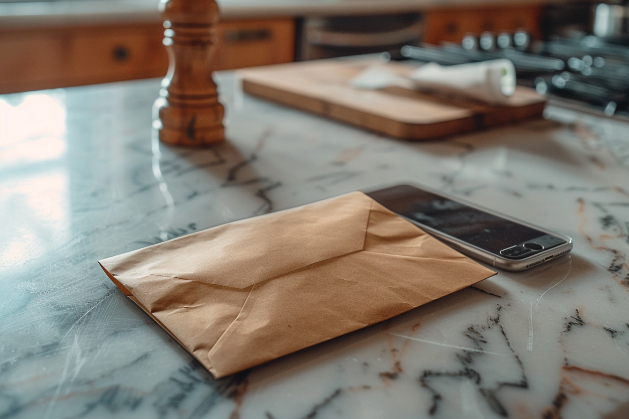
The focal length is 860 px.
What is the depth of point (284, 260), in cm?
48.8
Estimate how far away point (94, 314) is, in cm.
46.1
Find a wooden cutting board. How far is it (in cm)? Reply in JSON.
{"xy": [380, 104], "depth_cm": 84.3}
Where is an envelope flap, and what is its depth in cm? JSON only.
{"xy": [255, 244], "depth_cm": 50.2}
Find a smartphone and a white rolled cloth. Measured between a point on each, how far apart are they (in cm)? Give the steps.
Smartphone: at (474, 228), depth ≈ 55.5 cm
White rolled cloth: at (448, 80), depth ≈ 86.0 cm
Difference across the image ≈ 14.5 cm
Depth difference = 86.0 - 55.5 = 30.5 cm
Total distance = sqrt(difference across the image^2 + depth difference^2) = sqrt(14.5^2 + 30.5^2) = 33.8 cm
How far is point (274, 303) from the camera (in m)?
0.456
